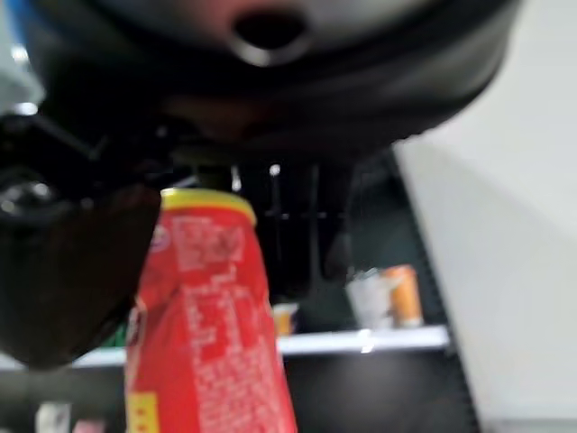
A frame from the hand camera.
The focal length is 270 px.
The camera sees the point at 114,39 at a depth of 4.4 cm.
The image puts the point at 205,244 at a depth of 8.7 cm.
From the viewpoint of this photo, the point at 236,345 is 8.1 cm away.
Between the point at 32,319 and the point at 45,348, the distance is 0.9 cm.
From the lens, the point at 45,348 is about 6.1 cm away.
